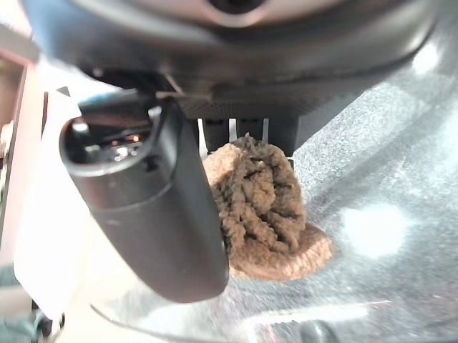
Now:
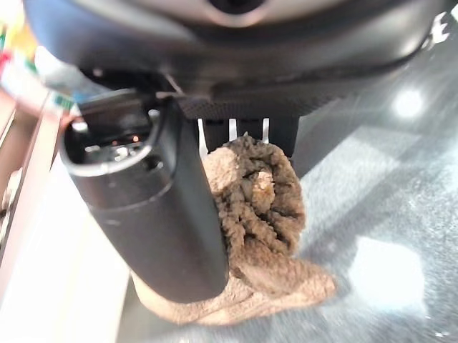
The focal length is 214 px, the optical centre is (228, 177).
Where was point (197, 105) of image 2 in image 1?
on the gripper
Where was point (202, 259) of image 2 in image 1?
on the gripper
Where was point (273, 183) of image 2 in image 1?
moved
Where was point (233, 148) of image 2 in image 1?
moved
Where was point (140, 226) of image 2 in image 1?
on the gripper
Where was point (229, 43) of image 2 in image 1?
on the gripper
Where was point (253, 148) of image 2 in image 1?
moved
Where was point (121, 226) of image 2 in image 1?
on the gripper
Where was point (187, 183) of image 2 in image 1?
on the gripper
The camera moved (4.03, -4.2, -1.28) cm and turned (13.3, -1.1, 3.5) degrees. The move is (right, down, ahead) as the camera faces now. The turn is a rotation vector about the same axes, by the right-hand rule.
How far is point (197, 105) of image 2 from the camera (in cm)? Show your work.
In image 1: it moves with the camera, so can't triangulate
Depth by eye ≈ 7.3 cm
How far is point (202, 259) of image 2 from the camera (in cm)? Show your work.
In image 1: it moves with the camera, so can't triangulate
Depth by eye ≈ 6.8 cm
